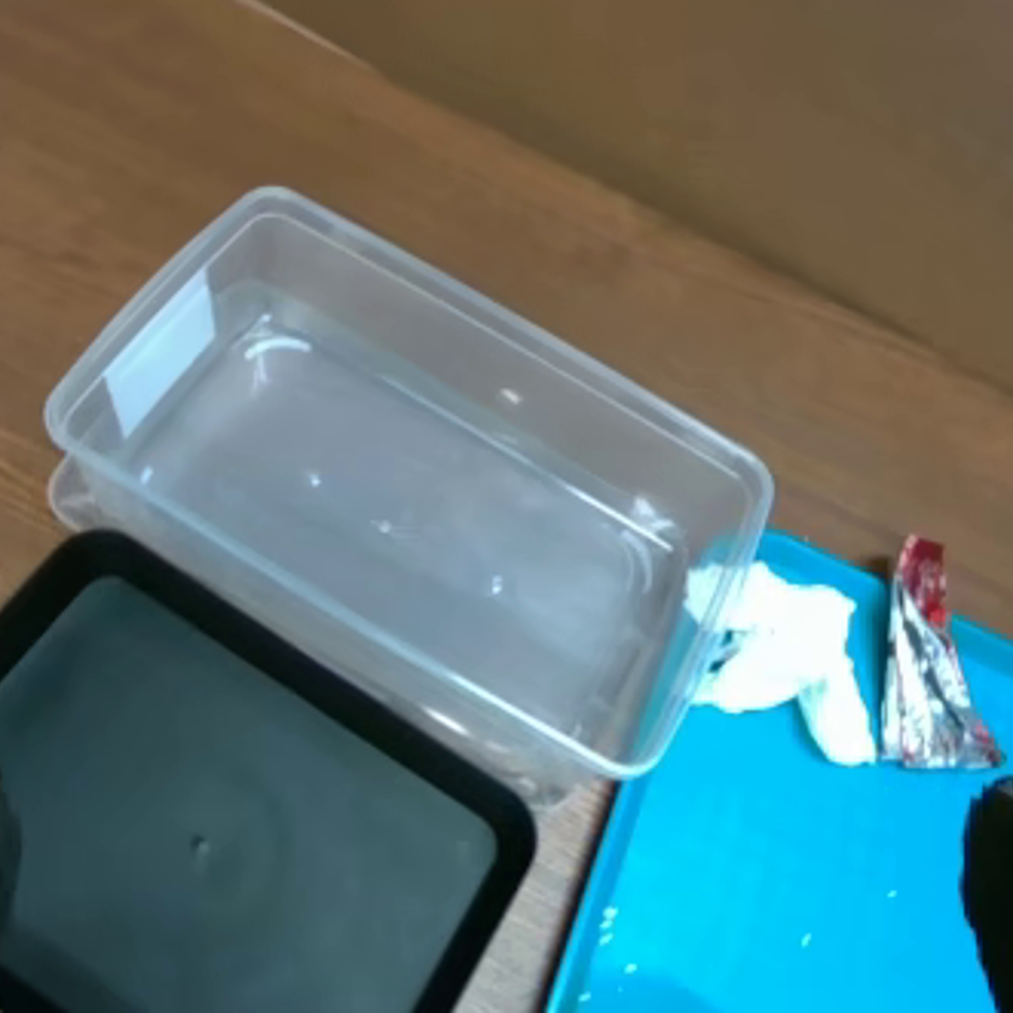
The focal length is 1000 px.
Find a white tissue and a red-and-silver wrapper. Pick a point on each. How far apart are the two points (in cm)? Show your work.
White tissue: at (781, 616), depth ≈ 55.7 cm
Red-and-silver wrapper: at (938, 736), depth ≈ 55.6 cm
Gap in the image plane ≈ 11.1 cm
Depth gap = 55.7 - 55.6 = 0.1 cm
Total distance = sqrt(gap in the image plane^2 + depth gap^2) = sqrt(11.1^2 + 0.1^2) = 11.1 cm
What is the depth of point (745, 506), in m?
0.502
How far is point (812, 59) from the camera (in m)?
0.584
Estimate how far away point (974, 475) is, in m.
0.672
